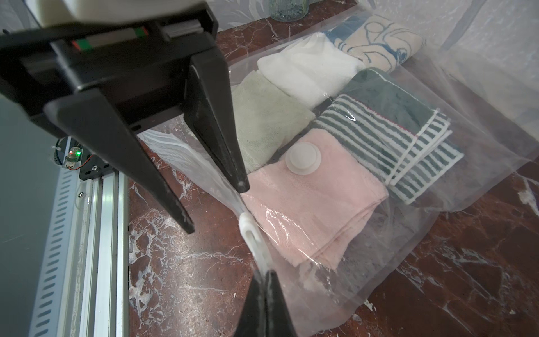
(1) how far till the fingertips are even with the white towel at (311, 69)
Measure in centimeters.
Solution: 38.5 cm
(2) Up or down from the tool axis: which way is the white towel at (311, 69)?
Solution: up
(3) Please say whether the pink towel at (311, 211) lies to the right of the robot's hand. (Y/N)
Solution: Y
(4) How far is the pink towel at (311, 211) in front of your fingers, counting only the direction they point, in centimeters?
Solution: 14.7 cm
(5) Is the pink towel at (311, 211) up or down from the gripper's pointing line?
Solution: down
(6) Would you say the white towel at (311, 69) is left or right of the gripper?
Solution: right
